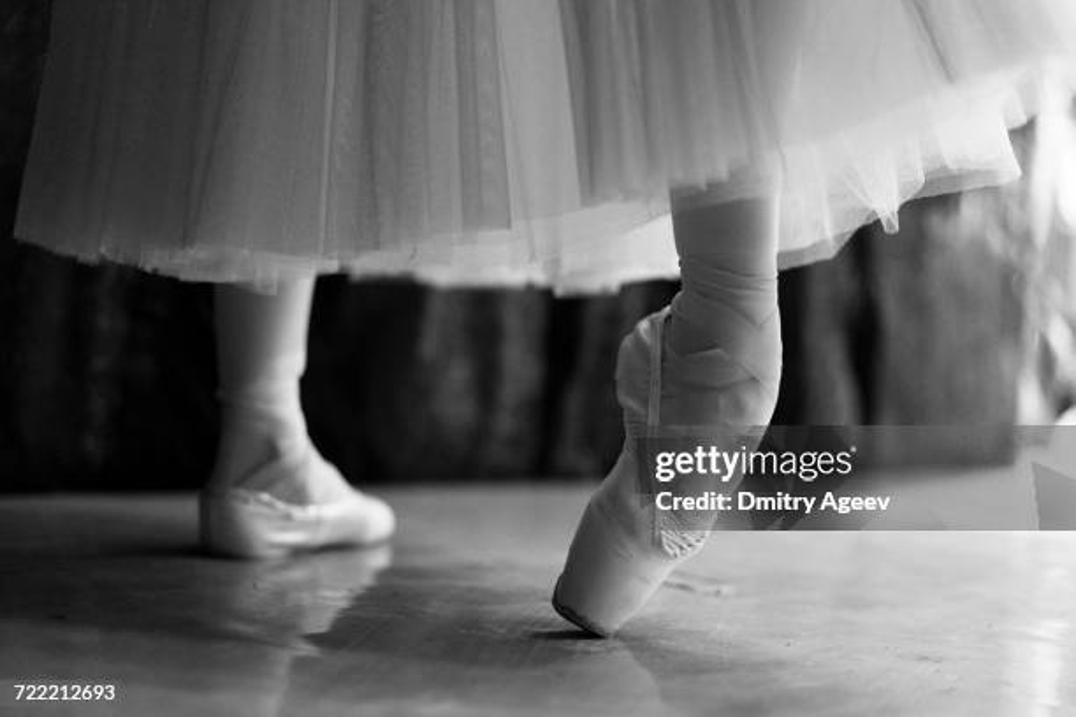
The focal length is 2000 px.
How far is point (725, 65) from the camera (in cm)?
130.9
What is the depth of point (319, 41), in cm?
139.9
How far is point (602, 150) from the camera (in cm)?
132.5
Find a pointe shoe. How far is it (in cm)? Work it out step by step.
Location: (619, 503)
Edge pixels: (588, 630), (704, 352)
Size in pixels = √((704 - 588)² + (630 - 352)²) = 301 px
Actual size ≈ 21.0 cm
Distance from the camera = focal length × actual size / size in pixels = 2000 × 21.0 / 301 = 139.5 cm
